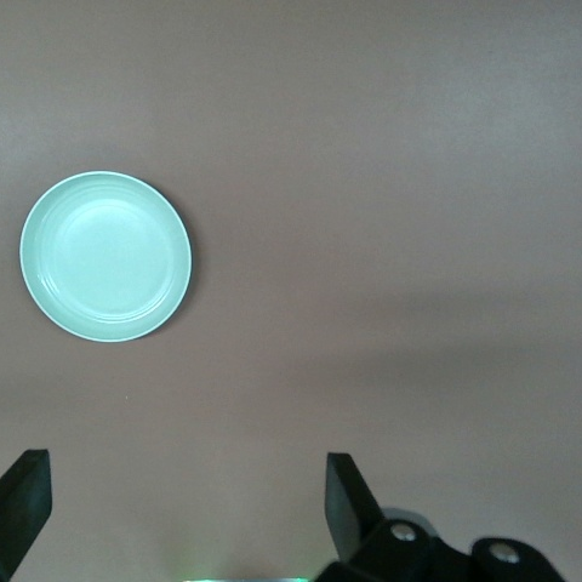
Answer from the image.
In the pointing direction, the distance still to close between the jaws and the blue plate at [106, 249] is 40.7 cm.
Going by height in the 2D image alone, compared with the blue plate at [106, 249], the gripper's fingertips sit lower.
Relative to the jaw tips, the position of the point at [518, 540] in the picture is lower.
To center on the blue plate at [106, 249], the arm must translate left.
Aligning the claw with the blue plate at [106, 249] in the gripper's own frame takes 12.6 cm left and 6.5 cm up.
